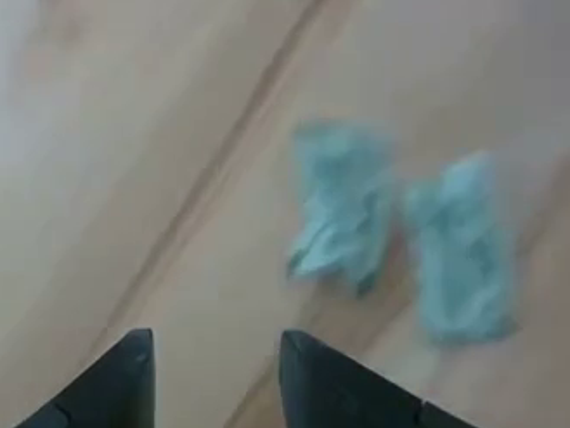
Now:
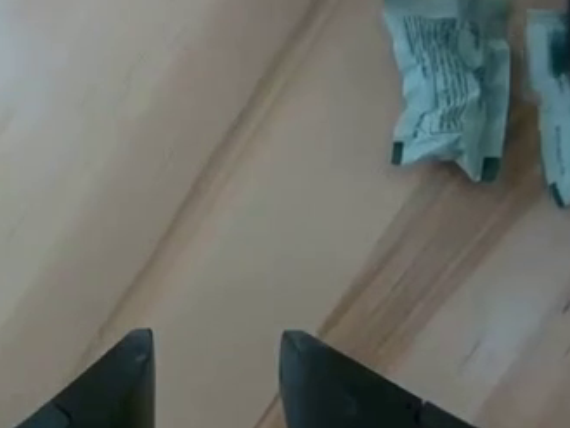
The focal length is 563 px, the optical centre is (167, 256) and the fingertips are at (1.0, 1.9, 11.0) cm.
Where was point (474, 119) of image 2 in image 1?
[354, 243]
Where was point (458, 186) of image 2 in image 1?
[342, 296]
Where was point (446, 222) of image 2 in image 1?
[332, 325]
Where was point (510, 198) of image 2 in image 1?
[383, 308]
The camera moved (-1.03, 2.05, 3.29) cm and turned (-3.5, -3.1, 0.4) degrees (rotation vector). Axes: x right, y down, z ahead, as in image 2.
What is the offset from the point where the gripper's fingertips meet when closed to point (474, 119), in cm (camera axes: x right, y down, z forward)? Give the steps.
Match in image 1: (354, 243)
Lens distortion: small
Without the rotation = (354, 243) rotated by (3.5, 3.1, -0.4) degrees = (389, 206)
Disparity in y = 206 - 119 = 87 px
Pixels from centre = 206 - 256 = -50 px
Depth = (focal length * move down - pixels from centre * move ahead) / disparity = (563 * 2.05 - (-50) * 3.29) / 87 = (1154.15 - (-164.5)) / 87 = 1318.65 / 87 = 15.2 cm
Right of the camera = (x - centre x) * depth / focal length = (474 - 167) * 15.2 / 563 = 8.3 cm
Down from the camera = (y - centre y) * depth / focal length = (119 - 256) * 15.2 / 563 = -3.7 cm
Offset = (right, down, depth) - fingertips = (8.3, -3.7, 15.2) - (1.0, 1.9, 11.0) = (7.3, -5.6, 4.2) cm
Would closing now pinch that exact spot? no
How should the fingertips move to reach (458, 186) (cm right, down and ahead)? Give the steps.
Match in image 1: (342, 296)
Lens distortion: small
Without the rotation = (342, 296) rotated by (3.5, 3.1, -0.4) degrees = (376, 261)
Disparity in x = 376 - 458 = -82 px
Pixels from centre = 376 - 167 = 209 px
Depth = (focal length * move right - pixels from centre * move ahead) / disparity = (563 * (-1.03) - 209 * 3.29) / (-82) = (-579.89 - 687.61) / (-82) = -1267.5 / (-82) = 15.5 cm
Right of the camera = (x - centre x) * depth / focal length = (458 - 167) * 15.5 / 563 = 8.0 cm
Down from the camera = (y - centre y) * depth / focal length = (186 - 256) * 15.5 / 563 = -1.9 cm
Offset = (right, down, depth) - fingertips = (8.0, -1.9, 15.5) - (1.0, 1.9, 11.0) = (7.0, -3.8, 4.5) cm
Would closing now pinch that exact spot? no
